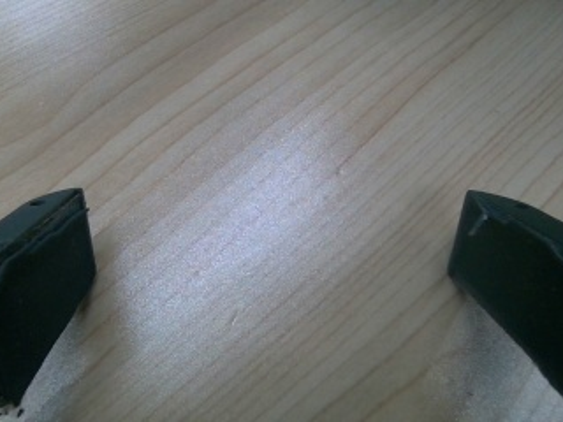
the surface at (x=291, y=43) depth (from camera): 0.130 m
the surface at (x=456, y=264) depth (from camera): 0.095 m
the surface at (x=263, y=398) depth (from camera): 0.087 m
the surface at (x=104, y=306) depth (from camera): 0.091 m
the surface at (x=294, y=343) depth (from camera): 0.092 m
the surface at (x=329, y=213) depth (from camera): 0.107 m
